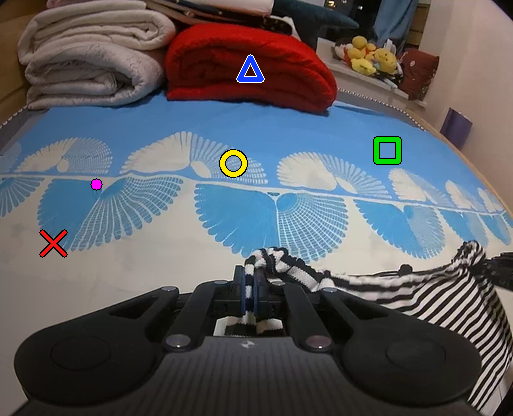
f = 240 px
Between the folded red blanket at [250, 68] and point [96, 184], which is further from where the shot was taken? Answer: The folded red blanket at [250, 68].
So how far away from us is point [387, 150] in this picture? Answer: Roughly 68.3 cm.
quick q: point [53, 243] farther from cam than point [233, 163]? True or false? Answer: False.
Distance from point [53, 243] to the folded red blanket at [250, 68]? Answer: Roughly 65.9 cm.
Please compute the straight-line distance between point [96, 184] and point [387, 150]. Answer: Roughly 81.2 cm.
